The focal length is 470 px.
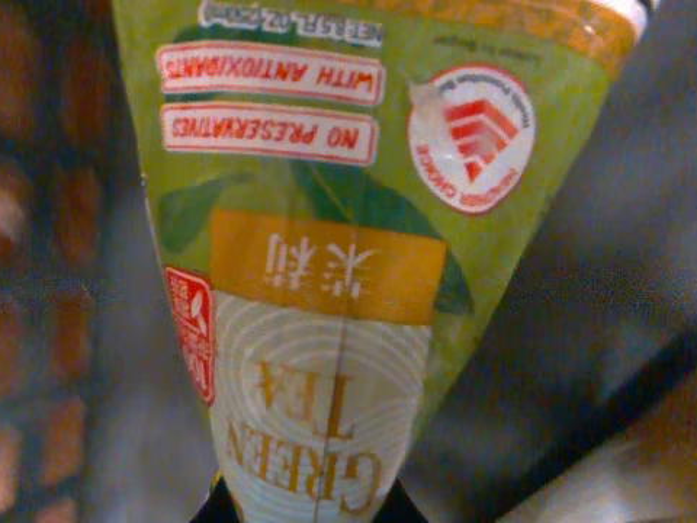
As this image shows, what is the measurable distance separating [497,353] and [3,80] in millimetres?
143

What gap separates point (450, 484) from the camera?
0.127 meters

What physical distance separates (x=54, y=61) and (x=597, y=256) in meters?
0.149

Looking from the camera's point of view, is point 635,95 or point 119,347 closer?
point 635,95

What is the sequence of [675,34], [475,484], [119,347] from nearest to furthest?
1. [675,34]
2. [475,484]
3. [119,347]

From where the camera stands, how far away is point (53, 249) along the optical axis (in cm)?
13.2

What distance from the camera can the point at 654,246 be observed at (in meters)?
0.110

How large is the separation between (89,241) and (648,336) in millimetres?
154

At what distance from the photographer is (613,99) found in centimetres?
10.9

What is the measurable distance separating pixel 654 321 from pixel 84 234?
0.155 meters

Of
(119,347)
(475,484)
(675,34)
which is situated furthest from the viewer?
(119,347)

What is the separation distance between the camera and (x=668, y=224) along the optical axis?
108 millimetres

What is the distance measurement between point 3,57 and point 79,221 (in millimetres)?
47

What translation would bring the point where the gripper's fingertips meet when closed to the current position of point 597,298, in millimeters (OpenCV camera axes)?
(66, -25, 19)

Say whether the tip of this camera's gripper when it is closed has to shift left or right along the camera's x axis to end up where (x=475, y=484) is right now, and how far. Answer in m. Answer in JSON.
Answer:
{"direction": "right", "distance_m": 0.041}

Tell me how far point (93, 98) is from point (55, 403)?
0.096 meters

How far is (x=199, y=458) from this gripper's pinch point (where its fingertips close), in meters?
0.074

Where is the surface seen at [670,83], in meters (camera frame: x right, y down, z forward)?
(0.069, -0.038, 0.106)

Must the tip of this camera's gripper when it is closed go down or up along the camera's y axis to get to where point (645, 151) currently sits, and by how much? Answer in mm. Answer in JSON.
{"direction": "up", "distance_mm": 58}

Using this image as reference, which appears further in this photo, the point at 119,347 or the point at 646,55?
the point at 119,347

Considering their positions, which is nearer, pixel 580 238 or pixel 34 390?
pixel 580 238

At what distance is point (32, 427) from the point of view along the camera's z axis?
0.137 meters

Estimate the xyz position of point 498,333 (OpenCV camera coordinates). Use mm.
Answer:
(37, 18, 121)

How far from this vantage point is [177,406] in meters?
0.148

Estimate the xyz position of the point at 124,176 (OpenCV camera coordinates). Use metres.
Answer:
(-0.070, -0.027, 0.143)

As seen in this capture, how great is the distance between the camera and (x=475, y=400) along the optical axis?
0.124 metres

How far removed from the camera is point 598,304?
0.114 metres
